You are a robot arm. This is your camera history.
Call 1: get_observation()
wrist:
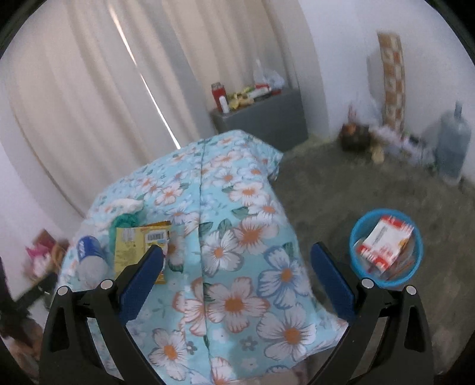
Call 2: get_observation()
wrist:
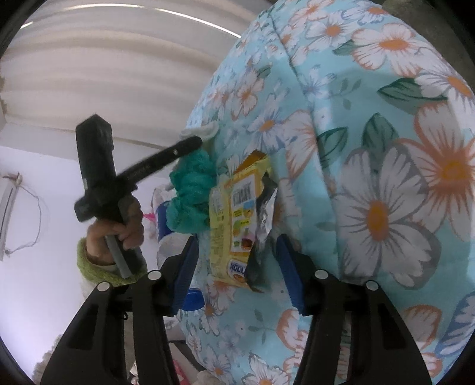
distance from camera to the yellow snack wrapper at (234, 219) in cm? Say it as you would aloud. fourteen centimetres
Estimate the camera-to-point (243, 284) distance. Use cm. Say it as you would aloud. twelve centimetres
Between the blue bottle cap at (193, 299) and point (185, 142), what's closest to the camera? the blue bottle cap at (193, 299)
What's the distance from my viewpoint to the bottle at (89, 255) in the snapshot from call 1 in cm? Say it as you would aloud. twenty-four centimetres
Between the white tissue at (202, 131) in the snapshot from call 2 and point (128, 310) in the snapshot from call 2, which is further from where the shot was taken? the white tissue at (202, 131) in the snapshot from call 2
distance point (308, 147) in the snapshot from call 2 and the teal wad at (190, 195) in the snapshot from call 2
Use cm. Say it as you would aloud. fifteen centimetres
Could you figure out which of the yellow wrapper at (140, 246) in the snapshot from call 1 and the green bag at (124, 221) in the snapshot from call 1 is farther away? the green bag
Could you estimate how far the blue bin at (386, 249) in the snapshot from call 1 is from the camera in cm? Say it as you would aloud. thirty-seven centimetres
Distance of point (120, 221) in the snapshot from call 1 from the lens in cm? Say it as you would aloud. thirty centimetres
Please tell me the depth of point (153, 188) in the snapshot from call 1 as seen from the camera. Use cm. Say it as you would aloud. forty-three centimetres
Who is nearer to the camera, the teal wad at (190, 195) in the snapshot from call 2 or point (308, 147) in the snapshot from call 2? point (308, 147) in the snapshot from call 2
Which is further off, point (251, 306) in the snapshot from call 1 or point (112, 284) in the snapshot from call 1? point (251, 306) in the snapshot from call 1
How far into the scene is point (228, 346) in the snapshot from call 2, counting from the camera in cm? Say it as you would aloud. fourteen centimetres
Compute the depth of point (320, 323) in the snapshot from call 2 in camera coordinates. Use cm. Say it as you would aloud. five centimetres
